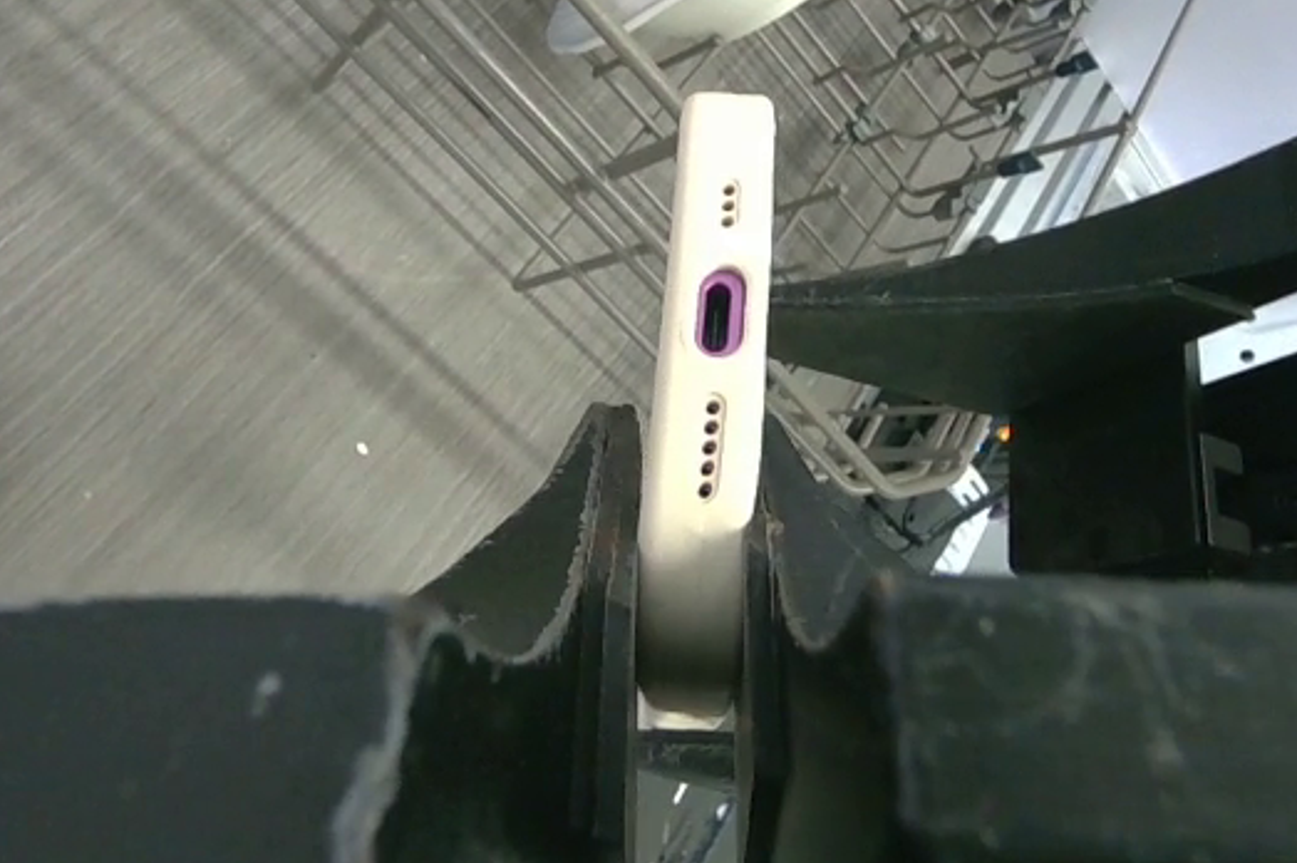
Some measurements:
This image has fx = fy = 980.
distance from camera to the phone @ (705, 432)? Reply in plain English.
The estimated depth of the phone @ (705, 432) from the camera is 102 millimetres.

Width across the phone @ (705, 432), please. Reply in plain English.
To fit around the phone @ (705, 432), the fingers should spread 11 millimetres.

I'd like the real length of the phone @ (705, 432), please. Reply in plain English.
In the real world, the longest dimension of the phone @ (705, 432) is about 72 millimetres.

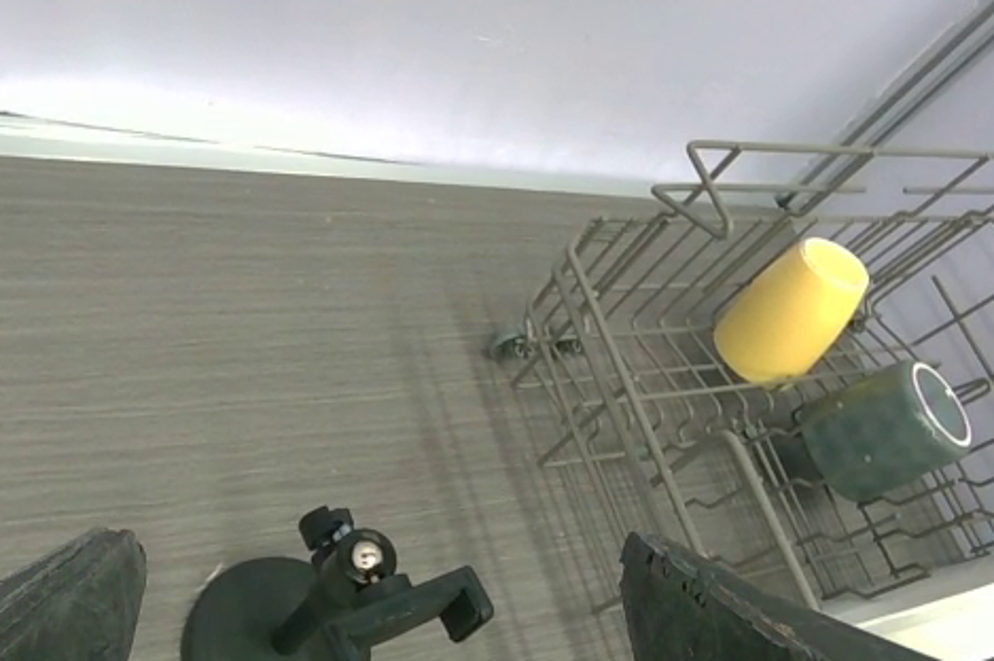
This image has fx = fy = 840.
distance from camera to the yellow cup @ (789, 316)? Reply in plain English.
The estimated depth of the yellow cup @ (789, 316) from the camera is 630 millimetres.

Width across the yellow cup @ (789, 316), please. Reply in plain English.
To fit around the yellow cup @ (789, 316), the fingers should spread 77 millimetres.

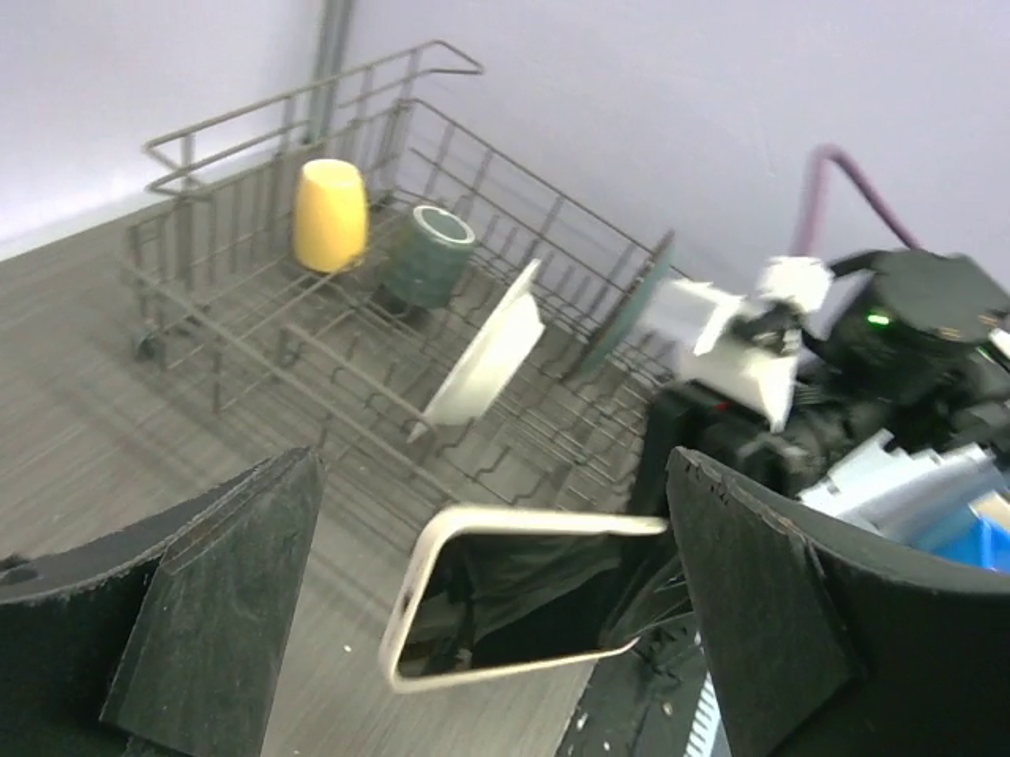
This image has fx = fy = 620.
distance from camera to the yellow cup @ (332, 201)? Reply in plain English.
The estimated depth of the yellow cup @ (332, 201) from the camera is 641 millimetres.

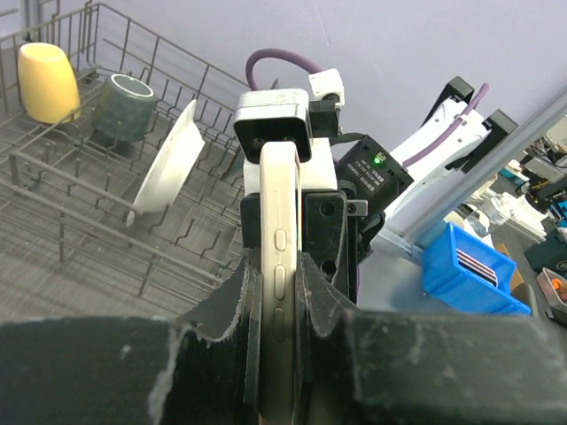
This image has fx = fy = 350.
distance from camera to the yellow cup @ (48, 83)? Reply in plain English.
The estimated depth of the yellow cup @ (48, 83) from the camera is 529 millimetres.

